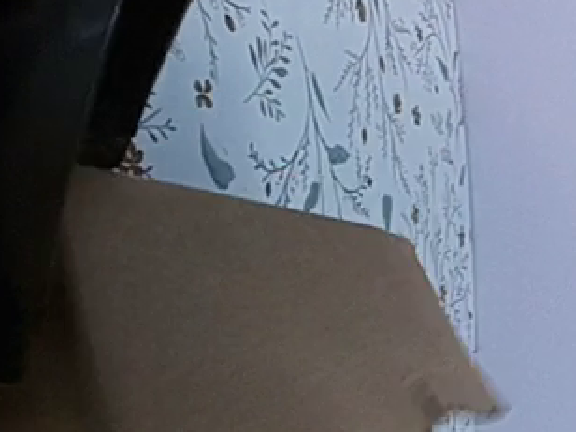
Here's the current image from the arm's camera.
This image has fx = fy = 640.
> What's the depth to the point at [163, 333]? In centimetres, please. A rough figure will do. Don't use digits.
Eleven centimetres.
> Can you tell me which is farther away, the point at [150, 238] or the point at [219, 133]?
The point at [219, 133].
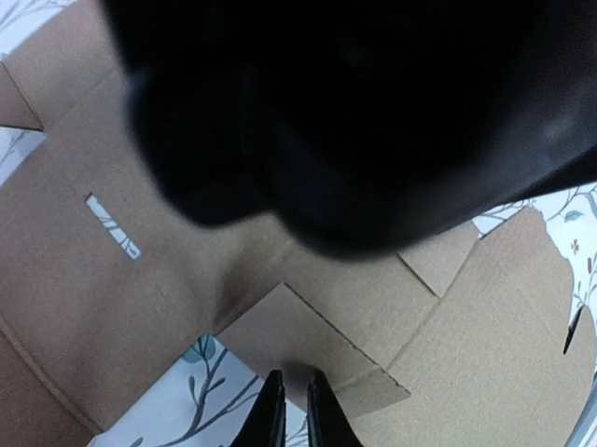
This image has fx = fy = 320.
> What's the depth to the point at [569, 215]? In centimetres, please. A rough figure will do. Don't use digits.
Fifteen centimetres.
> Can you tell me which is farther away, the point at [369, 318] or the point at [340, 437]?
The point at [369, 318].
